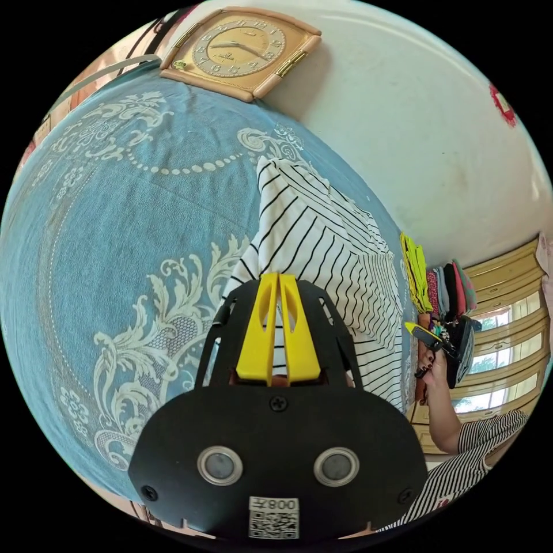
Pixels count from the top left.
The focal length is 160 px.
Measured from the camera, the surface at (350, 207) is 632 millimeters away.
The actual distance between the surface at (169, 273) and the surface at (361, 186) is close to 1106 millimeters.
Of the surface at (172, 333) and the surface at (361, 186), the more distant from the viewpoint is the surface at (361, 186).
